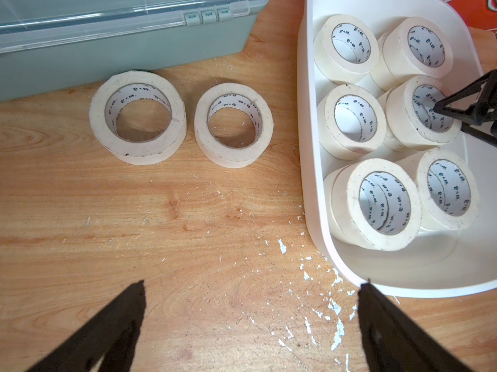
**Should the hand be moved left or right to match up with the cream tape roll seen at x=441, y=175?**
Right

**What is the remaining forward travel for the fingers to reach the white storage box seen at x=450, y=264?**
18.1 centimetres

**For alignment with the white storage box seen at x=450, y=264, is a left correction of the hand required?**
Nope

**What is the forward (approach-axis) distance from the jaw tips to the cream tape roll seen at x=441, y=175?**
24.9 centimetres

